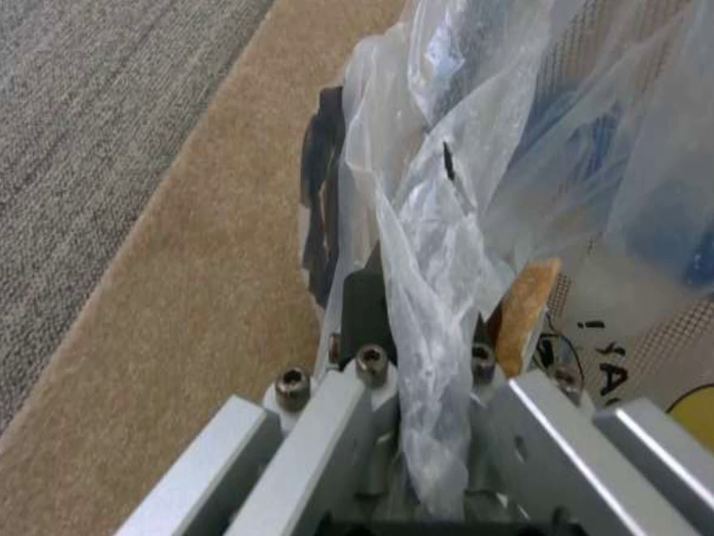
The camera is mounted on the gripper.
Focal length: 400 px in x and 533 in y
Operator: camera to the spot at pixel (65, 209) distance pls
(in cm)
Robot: 33.8 cm.
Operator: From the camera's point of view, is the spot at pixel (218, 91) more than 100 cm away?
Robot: No.
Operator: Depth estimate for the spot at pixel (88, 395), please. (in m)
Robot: 0.284 m.
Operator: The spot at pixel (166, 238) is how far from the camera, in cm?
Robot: 34.4 cm.
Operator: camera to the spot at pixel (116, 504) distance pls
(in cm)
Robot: 26.3 cm.
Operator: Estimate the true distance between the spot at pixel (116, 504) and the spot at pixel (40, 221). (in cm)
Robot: 19.3 cm.
